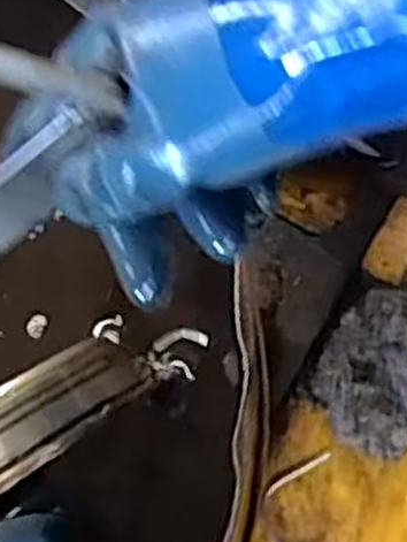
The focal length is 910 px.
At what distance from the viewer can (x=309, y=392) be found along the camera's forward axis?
821 millimetres

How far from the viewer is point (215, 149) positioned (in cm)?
28.2

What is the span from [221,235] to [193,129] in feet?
0.197

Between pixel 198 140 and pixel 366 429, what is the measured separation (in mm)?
555

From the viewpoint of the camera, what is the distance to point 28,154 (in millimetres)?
311

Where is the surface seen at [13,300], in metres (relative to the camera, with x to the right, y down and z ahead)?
(-0.104, 0.016, 0.499)

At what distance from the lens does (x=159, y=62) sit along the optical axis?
0.287 meters

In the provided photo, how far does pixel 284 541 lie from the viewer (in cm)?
79.6

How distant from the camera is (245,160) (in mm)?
285

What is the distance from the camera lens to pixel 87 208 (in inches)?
12.67

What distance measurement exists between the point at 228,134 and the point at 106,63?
1.96 inches

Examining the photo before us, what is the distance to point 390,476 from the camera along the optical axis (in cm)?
81.4

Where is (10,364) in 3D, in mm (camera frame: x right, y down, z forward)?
(-103, 49, 493)

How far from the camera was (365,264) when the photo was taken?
2.822 ft

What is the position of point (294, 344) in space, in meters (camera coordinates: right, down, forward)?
(0.081, 0.064, 0.824)
